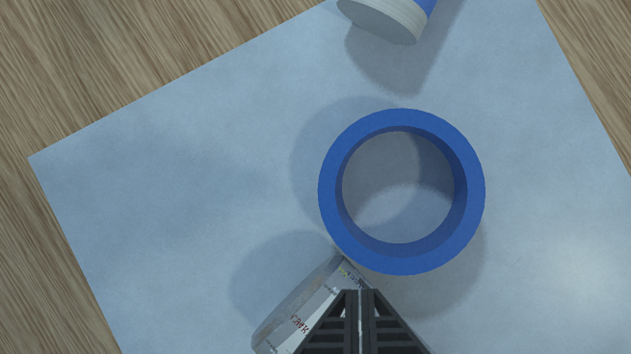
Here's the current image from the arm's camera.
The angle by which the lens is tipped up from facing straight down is 8°.
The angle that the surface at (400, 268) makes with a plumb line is 90°.
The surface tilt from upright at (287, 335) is 82°.
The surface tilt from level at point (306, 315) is 15°.
